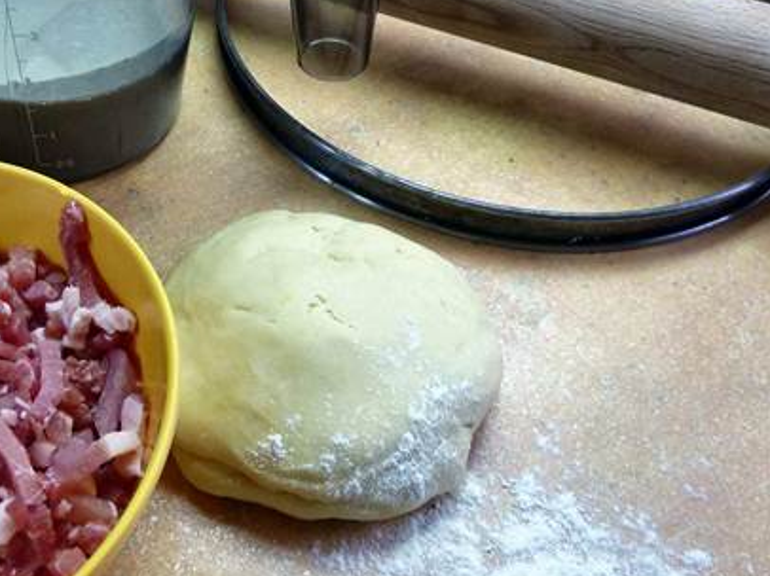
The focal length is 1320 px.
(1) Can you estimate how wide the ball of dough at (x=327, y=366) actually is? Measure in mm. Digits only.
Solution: 116
